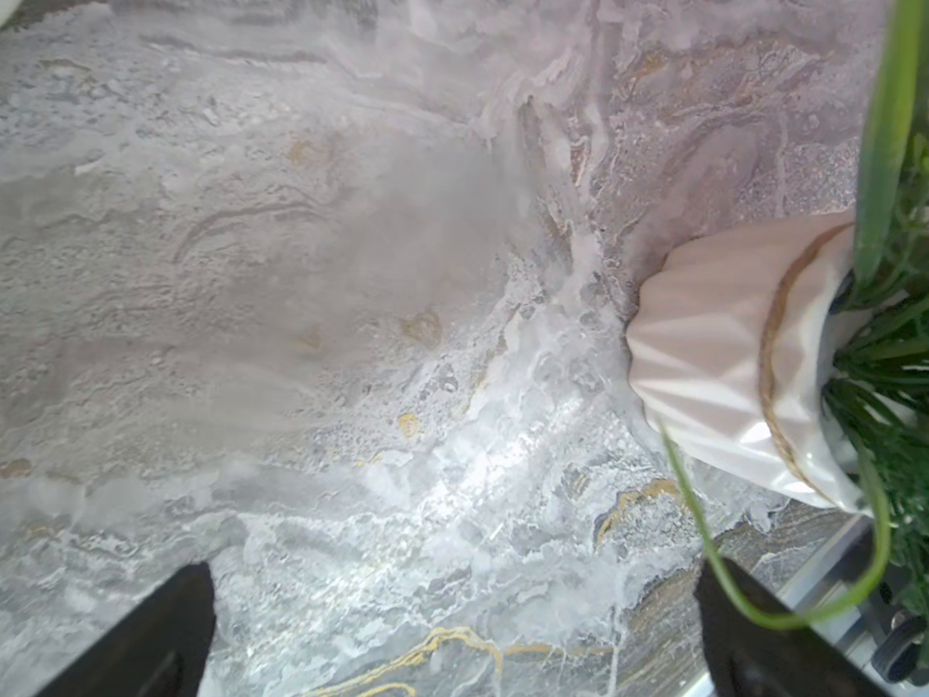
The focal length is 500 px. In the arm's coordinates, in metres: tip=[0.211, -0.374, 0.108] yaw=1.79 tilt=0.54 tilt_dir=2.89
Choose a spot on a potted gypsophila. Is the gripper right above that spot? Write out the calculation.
Potted gypsophila: at (922, 359)
Going straight down, the gripper lands at: (393, 447)
Offset right in the image ≈ 0.124 m
Offset up in the image ≈ 0.036 m
Image right, in the arm's axes = (cos(yaw), sin(yaw)) = (cos(1.79), sin(1.79)) = (-0.217, 0.976)
Image up, in the arm's axes = (-sin(yaw), cos(yaw)) = (-0.976, -0.217)
Move = offset right * image right + offset up * image up = 0.124 * (-0.217, 0.976) + 0.036 * (-0.976, -0.217) = (-0.062, 0.113) m
Target = tip + move = (0.211, -0.374) + (-0.062, 0.113) = (0.149, -0.261) m
Length of the move = sqrt((-0.062)^2 + 0.113^2) = 0.129 m
Lined up (within 0.02 m)? 0.129 >= 0.02, so no
